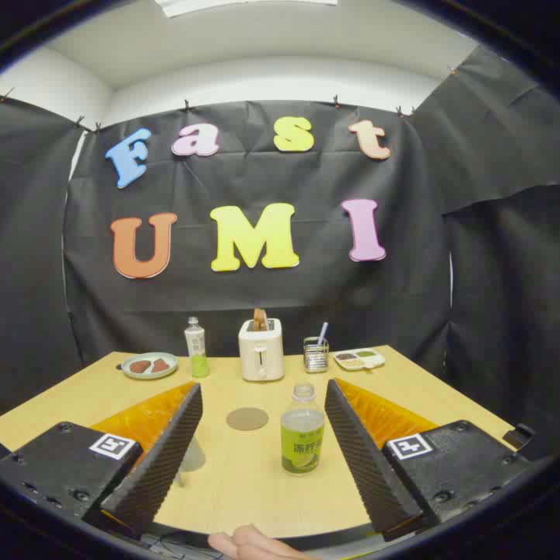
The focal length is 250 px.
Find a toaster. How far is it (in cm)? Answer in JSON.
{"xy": [261, 351], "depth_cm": 67.2}
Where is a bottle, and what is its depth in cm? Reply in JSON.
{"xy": [301, 430], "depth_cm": 27.0}
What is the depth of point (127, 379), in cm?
65.1
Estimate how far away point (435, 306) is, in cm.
92.9
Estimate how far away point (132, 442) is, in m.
0.066
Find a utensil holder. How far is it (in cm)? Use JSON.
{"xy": [316, 354], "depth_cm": 74.0}
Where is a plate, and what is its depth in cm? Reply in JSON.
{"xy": [148, 365], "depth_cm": 74.2}
